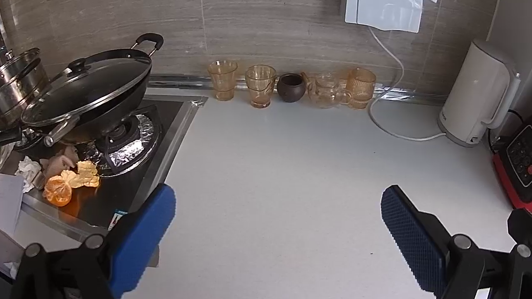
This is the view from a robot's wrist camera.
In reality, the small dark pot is 7 cm wide.
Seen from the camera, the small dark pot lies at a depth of 62 cm.
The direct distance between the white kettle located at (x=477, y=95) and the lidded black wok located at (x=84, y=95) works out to 82 cm.
